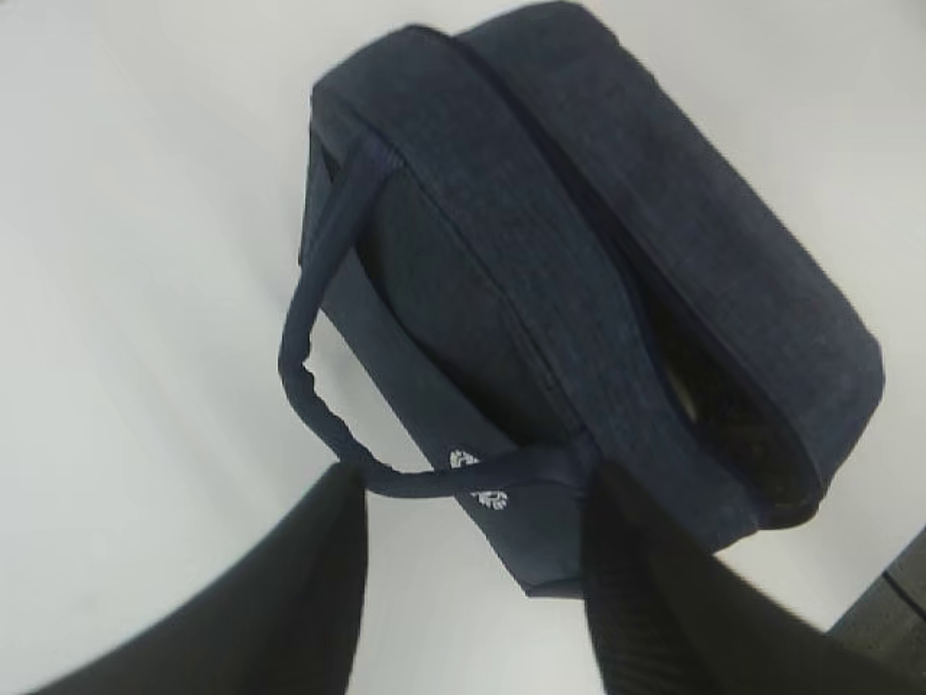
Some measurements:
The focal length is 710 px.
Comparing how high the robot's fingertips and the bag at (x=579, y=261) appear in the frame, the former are lower.
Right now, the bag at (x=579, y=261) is 4 inches from the gripper tips.
